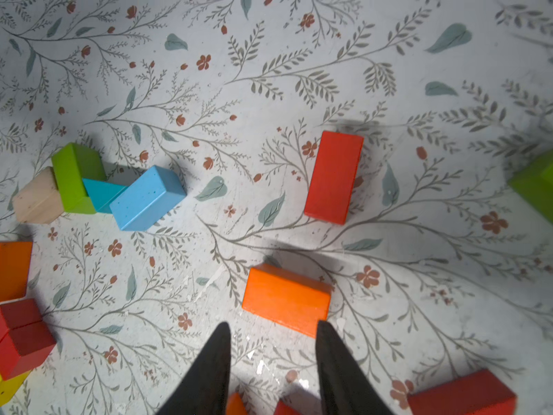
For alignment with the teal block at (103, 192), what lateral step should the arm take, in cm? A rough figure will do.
Estimate: 16 centimeters left.
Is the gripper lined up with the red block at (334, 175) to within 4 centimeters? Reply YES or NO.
NO
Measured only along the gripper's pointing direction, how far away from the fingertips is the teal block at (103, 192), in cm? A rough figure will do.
About 13 centimeters along the axis.
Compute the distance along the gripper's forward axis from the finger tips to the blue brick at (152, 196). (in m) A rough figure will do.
0.12 meters or so.
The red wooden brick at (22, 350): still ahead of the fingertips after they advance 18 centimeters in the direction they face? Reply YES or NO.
NO
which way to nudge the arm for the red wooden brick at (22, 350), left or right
The answer is left.
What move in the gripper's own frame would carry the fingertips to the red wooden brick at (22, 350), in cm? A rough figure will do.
It's 24 centimeters left, 13 centimeters down and 7 centimeters forward in the gripper's frame.
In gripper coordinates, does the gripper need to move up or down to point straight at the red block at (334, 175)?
For pointing at the red block at (334, 175), the required vertical shift in the gripper's frame is up.
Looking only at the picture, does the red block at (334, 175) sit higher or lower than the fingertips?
The red block at (334, 175) is higher in the picture.
